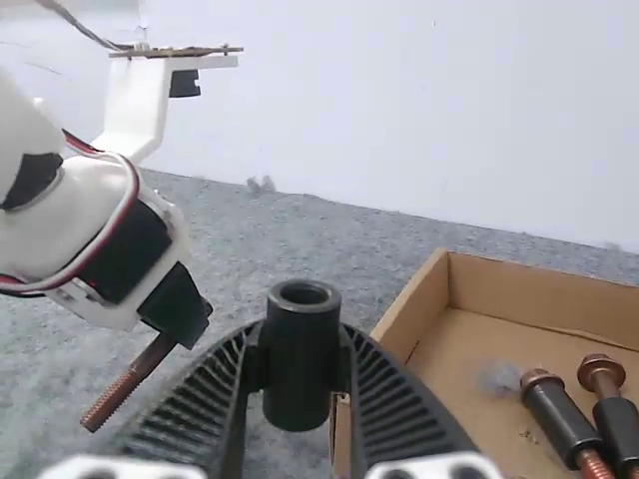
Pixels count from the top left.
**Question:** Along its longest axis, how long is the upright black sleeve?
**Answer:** 38 mm.

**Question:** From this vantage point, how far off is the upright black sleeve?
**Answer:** 108 mm.

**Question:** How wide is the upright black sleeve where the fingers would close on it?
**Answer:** 19 mm.

